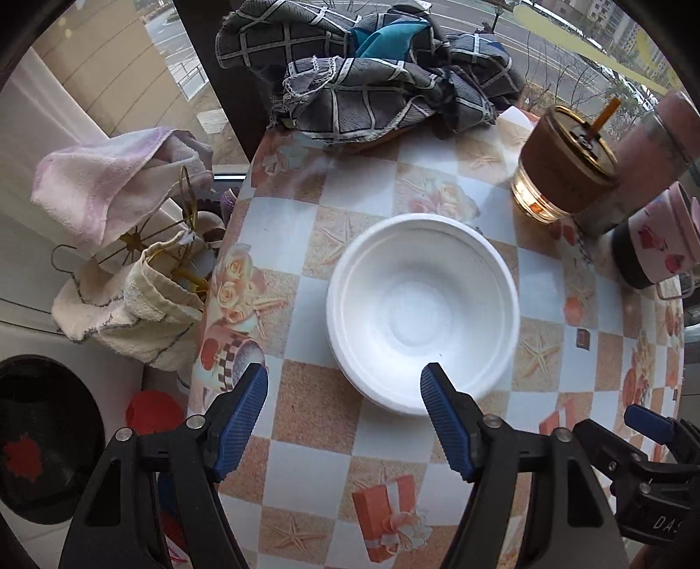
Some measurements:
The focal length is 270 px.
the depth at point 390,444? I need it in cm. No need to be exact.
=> 18 centimeters
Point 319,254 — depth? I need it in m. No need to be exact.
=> 0.21 meters
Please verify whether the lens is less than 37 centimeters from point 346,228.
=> Yep
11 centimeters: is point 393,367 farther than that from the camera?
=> Yep
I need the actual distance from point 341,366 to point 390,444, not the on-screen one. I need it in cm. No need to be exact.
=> 8 centimeters
